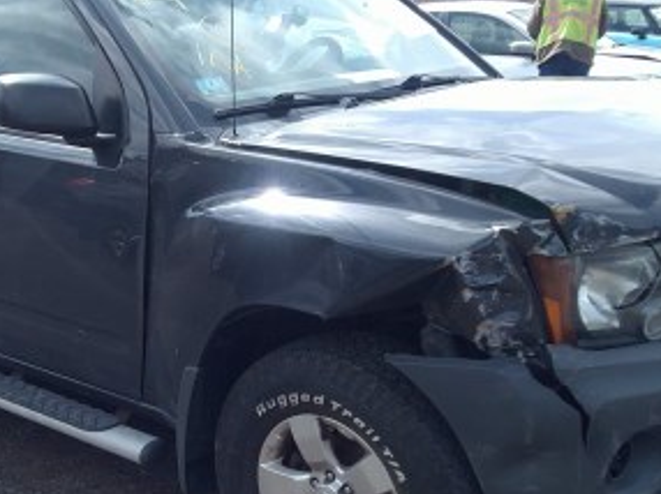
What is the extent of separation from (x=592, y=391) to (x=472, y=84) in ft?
5.64

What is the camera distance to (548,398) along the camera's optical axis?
2.69 m

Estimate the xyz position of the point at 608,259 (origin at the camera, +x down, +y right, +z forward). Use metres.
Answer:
(0.04, 0.68, 2.84)

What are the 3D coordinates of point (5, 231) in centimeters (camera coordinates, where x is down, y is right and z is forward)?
(-5, -112, 379)

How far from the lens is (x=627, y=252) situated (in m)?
2.86

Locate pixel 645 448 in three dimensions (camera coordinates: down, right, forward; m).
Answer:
(0.51, 0.78, 2.86)

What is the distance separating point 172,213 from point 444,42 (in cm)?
175

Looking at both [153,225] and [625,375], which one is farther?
[153,225]

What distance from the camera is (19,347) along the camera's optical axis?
3.92m

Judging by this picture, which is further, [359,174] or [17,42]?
[17,42]

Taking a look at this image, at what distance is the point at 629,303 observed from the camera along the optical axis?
9.38ft

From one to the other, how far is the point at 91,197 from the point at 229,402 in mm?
816

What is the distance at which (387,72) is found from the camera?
4.14 metres

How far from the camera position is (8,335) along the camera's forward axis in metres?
3.94

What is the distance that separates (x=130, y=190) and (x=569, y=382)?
1469 millimetres

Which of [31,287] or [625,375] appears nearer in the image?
[625,375]

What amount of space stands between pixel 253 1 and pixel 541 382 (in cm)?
203

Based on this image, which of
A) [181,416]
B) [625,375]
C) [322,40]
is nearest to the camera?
[625,375]

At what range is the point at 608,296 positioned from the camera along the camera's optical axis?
284 cm

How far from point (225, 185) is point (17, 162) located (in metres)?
0.90

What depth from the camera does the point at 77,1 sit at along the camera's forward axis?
3.68 metres

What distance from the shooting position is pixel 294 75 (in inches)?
152

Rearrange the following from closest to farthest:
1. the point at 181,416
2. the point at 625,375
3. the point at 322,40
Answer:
1. the point at 625,375
2. the point at 181,416
3. the point at 322,40
